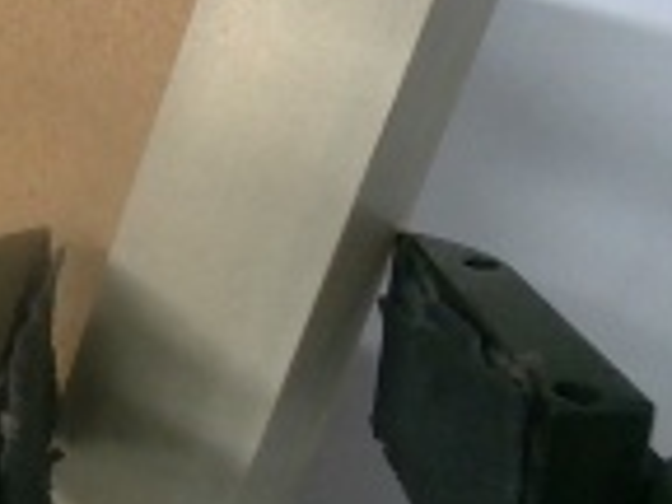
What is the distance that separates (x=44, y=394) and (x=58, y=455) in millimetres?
12

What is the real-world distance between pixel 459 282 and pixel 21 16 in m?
0.054

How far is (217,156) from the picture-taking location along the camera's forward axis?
0.090m

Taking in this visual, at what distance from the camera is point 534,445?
0.075 m

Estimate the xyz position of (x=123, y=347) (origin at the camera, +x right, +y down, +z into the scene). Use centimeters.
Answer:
(-2.0, 0.9, 9.3)

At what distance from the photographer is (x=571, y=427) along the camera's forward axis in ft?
0.242

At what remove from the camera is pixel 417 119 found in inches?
3.57

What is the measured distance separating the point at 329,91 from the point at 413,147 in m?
0.010

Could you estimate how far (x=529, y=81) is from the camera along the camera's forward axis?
0.203 m

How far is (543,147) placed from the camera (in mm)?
196

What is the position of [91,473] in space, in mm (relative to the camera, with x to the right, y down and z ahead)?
(-23, 21, 94)

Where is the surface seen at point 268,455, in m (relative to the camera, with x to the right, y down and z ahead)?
(-0.006, 0.018, 0.090)

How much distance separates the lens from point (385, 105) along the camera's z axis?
85mm

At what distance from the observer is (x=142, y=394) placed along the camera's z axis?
9.2cm

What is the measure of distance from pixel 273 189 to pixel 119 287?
18 millimetres

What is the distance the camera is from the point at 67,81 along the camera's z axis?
0.102 meters
